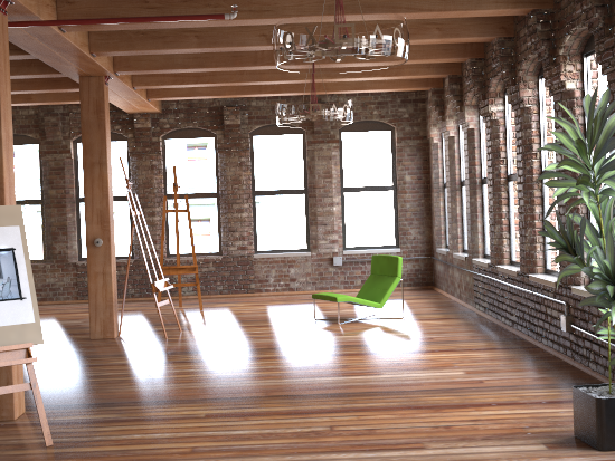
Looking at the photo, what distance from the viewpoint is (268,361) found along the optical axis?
9497 mm

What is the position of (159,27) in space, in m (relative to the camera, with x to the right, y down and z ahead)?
(-1.32, -1.82, 8.80)

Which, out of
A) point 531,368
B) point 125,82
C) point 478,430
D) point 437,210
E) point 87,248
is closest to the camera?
point 478,430

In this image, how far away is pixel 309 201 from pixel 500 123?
5520 millimetres

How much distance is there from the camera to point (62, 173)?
53.5 feet

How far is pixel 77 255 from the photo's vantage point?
16.5 meters

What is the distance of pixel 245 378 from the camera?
8.57m

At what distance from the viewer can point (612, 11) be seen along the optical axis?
7.22m

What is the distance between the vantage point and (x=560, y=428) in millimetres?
6354

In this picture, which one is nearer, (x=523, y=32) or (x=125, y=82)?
(x=523, y=32)

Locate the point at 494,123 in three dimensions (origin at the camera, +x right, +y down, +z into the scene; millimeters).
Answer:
(2185, -1254, 11588)

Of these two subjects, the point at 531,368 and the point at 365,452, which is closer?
the point at 365,452

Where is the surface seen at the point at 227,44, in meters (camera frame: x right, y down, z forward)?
(-0.82, -1.90, 10.07)

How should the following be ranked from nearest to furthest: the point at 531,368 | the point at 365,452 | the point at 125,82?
the point at 365,452 < the point at 531,368 < the point at 125,82

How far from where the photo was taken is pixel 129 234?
16529 mm

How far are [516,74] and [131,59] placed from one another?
442 cm

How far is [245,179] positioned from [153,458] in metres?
10.7

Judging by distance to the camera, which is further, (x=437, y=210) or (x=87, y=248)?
(x=437, y=210)

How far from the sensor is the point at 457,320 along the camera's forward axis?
12048 mm

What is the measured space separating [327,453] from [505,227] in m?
6.20

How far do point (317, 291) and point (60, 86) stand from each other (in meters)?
5.70

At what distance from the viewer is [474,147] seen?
13007 millimetres

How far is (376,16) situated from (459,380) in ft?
12.1
